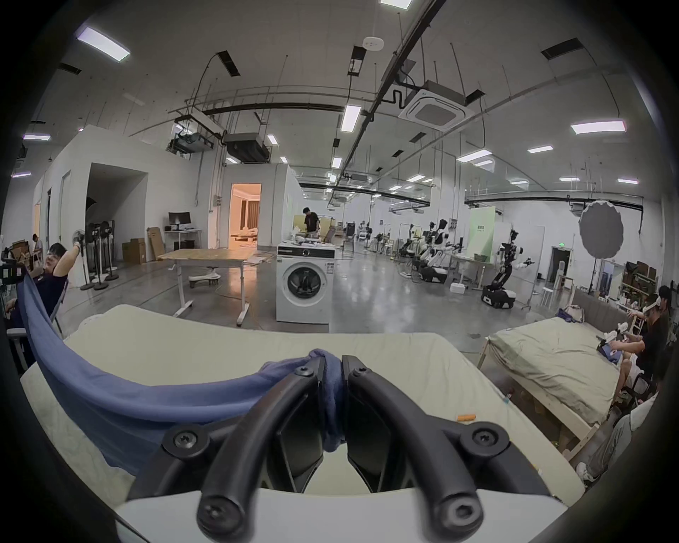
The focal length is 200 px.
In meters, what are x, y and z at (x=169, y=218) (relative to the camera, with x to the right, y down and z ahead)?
(-4.592, -1.449, 4.032)

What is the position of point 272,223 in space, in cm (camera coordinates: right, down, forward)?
(-226.4, -162.9, 636.4)

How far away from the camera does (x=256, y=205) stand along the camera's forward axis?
6.396m

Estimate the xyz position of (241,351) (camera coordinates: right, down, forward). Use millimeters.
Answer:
(-396, 318, 708)

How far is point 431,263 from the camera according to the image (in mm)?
4527

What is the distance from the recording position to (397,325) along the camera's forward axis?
90.55 inches

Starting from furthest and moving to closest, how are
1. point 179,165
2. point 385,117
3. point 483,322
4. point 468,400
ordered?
point 385,117 → point 179,165 → point 483,322 → point 468,400

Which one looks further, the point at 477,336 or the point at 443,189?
the point at 443,189

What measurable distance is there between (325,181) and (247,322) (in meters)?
7.452

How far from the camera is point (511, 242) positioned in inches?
116.75

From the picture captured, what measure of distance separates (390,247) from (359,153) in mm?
4262

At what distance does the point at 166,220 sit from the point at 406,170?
8930 mm

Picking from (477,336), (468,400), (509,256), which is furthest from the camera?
(509,256)

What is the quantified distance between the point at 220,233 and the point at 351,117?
18.197 feet

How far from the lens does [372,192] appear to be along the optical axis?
24.565 ft

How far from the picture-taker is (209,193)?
5177 mm

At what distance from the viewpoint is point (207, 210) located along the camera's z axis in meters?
5.283

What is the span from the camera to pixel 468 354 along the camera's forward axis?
1.701 m

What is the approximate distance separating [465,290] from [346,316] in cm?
331.2

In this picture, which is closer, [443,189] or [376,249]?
[443,189]

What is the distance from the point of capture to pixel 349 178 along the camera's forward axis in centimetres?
746.2

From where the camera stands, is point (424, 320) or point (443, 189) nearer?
point (424, 320)

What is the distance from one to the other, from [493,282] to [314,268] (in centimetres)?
347.3
